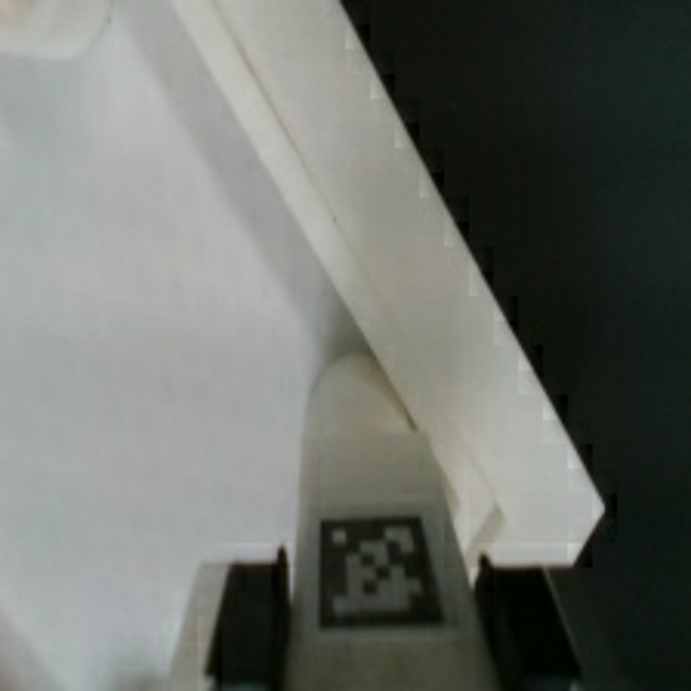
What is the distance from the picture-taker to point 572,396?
0.16 meters

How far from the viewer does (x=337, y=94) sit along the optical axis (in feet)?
0.37

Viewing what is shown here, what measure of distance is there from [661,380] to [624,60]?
0.06 meters

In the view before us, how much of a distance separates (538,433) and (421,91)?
0.06 metres

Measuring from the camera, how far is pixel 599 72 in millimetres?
142

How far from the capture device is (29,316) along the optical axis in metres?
0.14

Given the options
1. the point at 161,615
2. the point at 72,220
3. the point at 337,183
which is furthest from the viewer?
the point at 161,615

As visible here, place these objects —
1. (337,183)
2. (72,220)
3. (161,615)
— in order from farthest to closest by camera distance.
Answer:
(161,615) → (72,220) → (337,183)

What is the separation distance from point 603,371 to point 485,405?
5.5 cm

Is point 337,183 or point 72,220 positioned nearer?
point 337,183

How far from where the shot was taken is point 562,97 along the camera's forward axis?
14.3 centimetres

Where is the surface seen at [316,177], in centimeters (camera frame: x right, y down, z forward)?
(-0.8, -2.2, 11.5)

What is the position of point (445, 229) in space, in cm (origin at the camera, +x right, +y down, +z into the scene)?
(2.3, -1.5, 11.8)

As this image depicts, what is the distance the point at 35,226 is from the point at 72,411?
3.2 centimetres

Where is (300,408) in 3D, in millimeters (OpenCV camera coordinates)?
(-16, 12, 152)

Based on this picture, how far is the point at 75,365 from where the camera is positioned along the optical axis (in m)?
0.15

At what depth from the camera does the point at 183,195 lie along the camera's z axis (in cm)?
14.0

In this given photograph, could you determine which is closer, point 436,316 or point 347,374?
point 436,316

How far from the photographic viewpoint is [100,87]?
5.31 inches

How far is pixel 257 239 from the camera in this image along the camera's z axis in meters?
0.14

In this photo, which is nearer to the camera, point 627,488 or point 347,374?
point 347,374

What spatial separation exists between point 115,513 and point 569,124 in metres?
0.15
